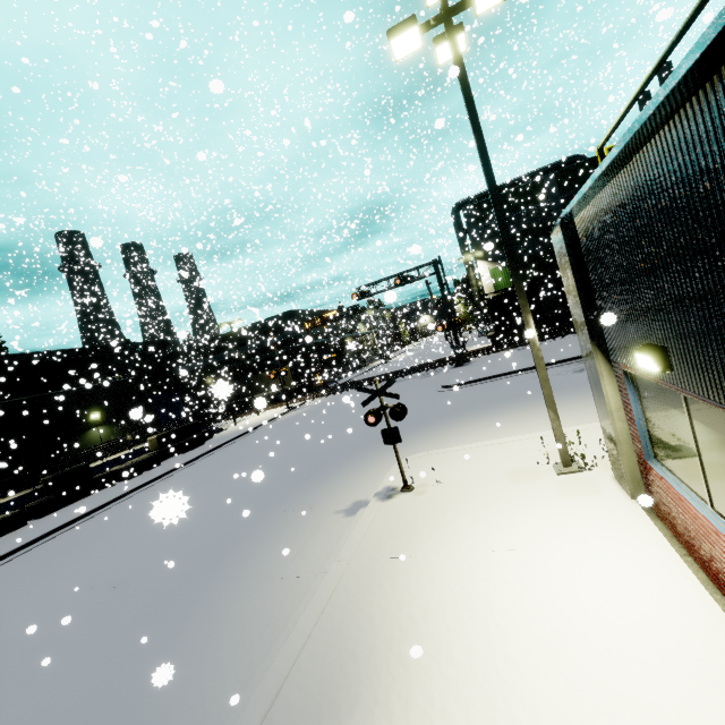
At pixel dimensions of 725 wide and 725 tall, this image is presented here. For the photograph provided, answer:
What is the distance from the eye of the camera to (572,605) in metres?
4.50

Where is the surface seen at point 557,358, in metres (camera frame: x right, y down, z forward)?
(11.24, -0.23, 20.86)

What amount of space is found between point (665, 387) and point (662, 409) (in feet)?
1.50

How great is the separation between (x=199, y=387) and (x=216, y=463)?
30926 millimetres

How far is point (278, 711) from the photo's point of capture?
4.23 meters

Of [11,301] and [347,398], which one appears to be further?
[11,301]

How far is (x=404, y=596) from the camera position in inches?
216

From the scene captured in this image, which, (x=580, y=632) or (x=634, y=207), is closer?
(x=634, y=207)

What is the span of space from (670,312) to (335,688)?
5595 mm

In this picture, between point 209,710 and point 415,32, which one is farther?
point 415,32

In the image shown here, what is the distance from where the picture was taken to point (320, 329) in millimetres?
54156

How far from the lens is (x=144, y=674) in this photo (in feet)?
19.2

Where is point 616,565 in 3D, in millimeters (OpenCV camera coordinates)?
(3448, 2756, 4914)

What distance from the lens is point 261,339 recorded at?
49.2 meters

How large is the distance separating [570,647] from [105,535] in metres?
15.6

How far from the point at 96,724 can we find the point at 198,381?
52.6 meters

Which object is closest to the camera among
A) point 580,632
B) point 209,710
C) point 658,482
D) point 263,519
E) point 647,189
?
point 647,189

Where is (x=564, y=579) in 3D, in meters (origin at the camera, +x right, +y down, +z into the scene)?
(2.75, 2.95, 4.93)

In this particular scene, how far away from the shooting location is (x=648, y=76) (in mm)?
4105

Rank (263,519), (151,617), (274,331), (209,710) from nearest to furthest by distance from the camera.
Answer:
(209,710) < (151,617) < (263,519) < (274,331)

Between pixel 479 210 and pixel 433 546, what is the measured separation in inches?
1530

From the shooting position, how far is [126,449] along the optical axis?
24.4m

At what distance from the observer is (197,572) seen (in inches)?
341
